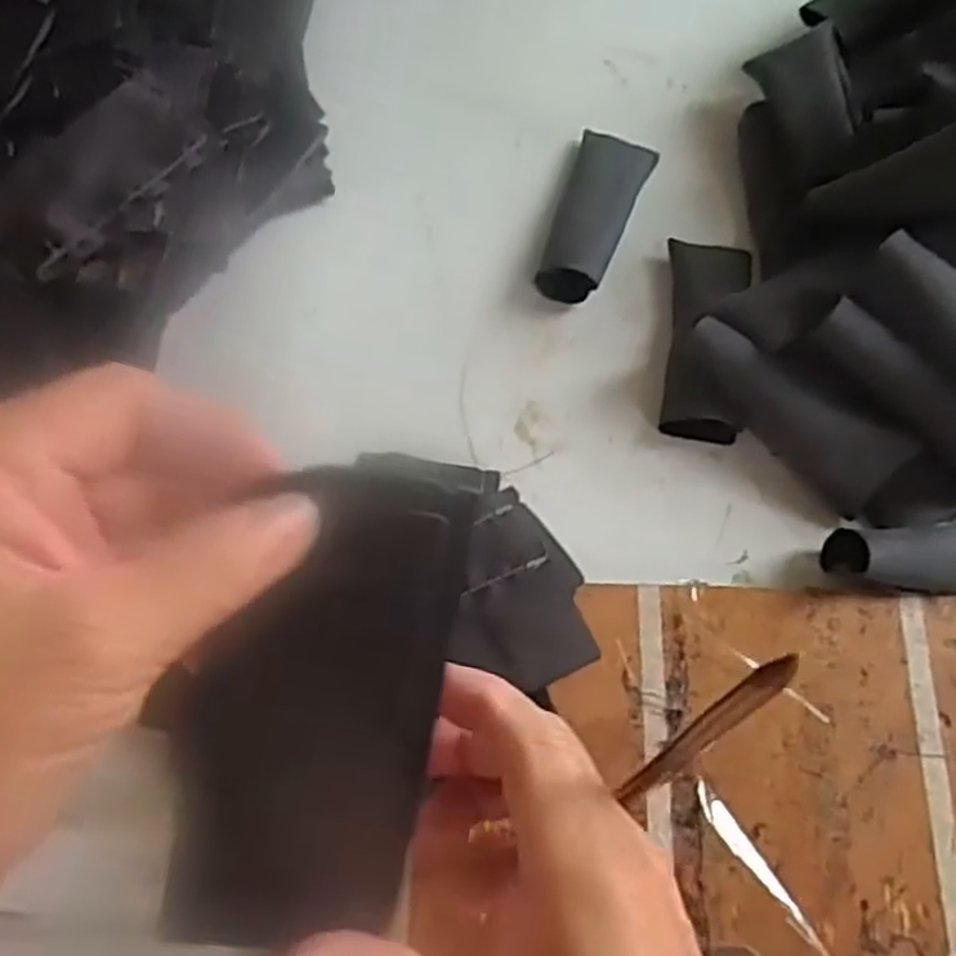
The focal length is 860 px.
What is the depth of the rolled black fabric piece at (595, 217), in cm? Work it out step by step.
Edge pixels: (622, 139), (562, 303)
Physical size ≈ 9.0 cm
Size in the image = sqrt((622 - 562)^2 + (303 - 139)^2) = 175 px
Depth = focal length * physical size / size in the image = 860 * 9.0 / 175 = 44.2 cm
